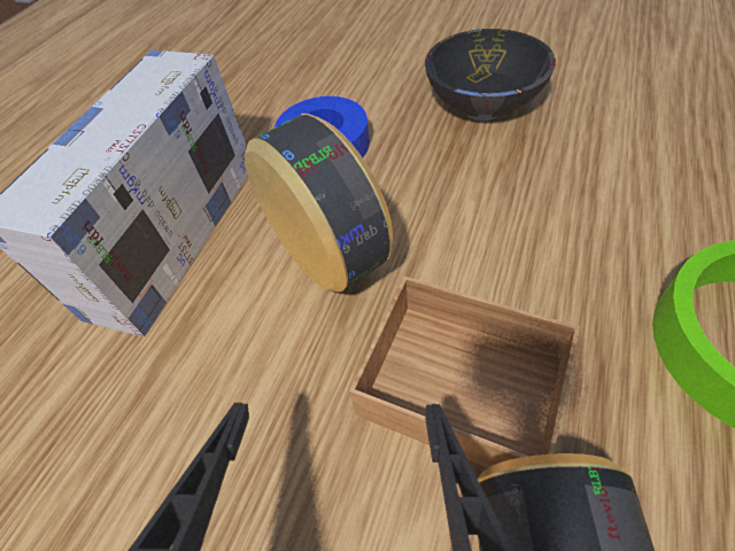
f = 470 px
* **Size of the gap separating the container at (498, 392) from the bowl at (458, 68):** 14.5 centimeters
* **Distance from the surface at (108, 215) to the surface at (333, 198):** 10.4 centimeters
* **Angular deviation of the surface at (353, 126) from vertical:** 90°
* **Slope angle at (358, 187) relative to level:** 46°
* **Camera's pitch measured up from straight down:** 37°
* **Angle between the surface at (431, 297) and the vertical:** 0°
